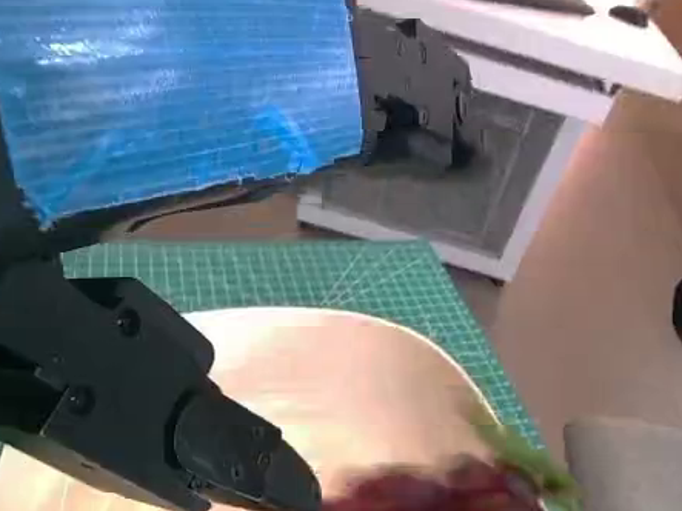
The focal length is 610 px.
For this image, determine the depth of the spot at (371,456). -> ~328 mm
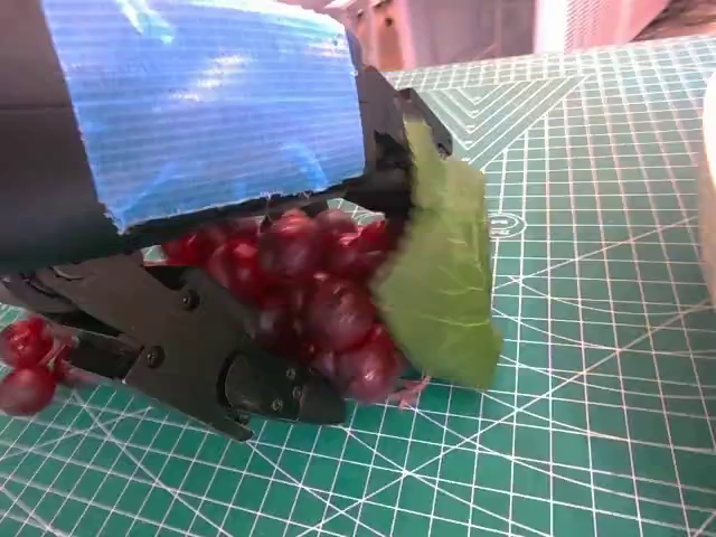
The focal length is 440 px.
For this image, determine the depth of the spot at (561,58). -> ~310 mm
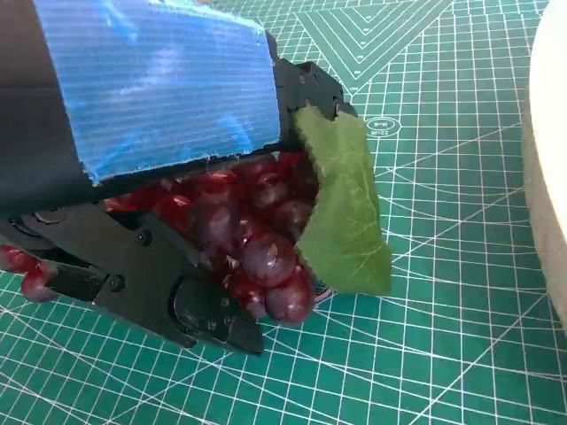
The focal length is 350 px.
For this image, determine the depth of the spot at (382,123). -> ~219 mm
